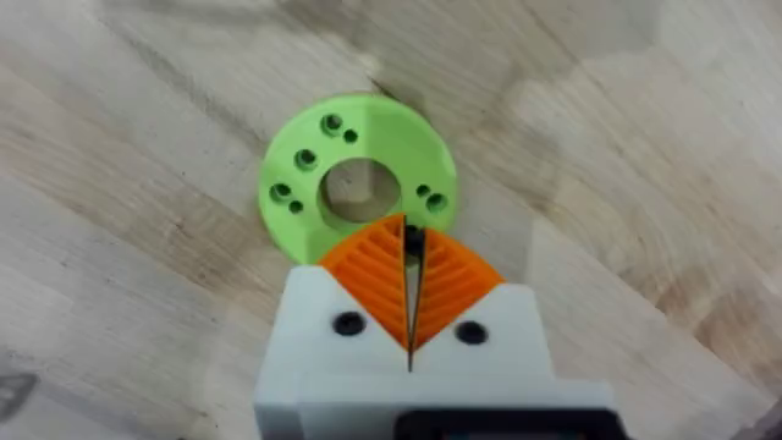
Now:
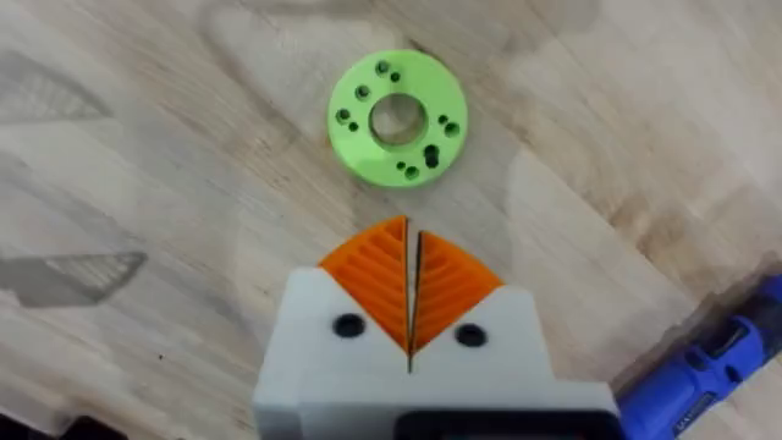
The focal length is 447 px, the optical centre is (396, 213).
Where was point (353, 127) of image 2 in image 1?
[296, 207]
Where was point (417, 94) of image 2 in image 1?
[384, 158]
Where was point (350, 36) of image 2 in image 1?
[286, 78]
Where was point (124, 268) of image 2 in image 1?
[10, 394]
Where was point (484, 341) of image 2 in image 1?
on the gripper
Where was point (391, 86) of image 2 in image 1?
[346, 148]
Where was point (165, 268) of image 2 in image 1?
[65, 391]
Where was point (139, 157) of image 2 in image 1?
[10, 253]
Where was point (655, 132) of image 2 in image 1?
[718, 187]
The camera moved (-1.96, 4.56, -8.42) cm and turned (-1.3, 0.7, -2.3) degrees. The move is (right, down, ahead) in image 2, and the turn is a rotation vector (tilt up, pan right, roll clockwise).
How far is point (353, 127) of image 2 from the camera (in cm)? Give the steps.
Same point in image 1: (296, 207)
Lens distortion: small
With the camera's turn undone = (296, 207) rotated by (1.3, -0.7, 2.3) degrees = (291, 193)
Disparity in y = 193 − 127 = 66 px
Pixels from centre = 193 − 213 = -20 px
Depth = (focal length × move down − pixels from centre × move ahead) / disparity = (447 × 4.56 − (-20) × (-8.42)) / 66 = (2038.32 − 168.4) / 66 = 1869.92 / 66 = 28.3 cm
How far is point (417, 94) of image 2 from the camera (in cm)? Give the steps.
Same point in image 1: (384, 158)
Lens distortion: small
With the camera's turn undone = (384, 158) rotated by (1.3, -0.7, 2.3) degrees = (381, 147)
Disparity in y = 147 − 94 = 53 px
Pixels from centre = 147 − 213 = -66 px
Depth = (focal length × move down − pixels from centre × move ahead) / disparity = (447 × 4.56 − (-66) × (-8.42)) / 53 = (2038.32 − 555.72) / 53 = 1482.6 / 53 = 28.0 cm
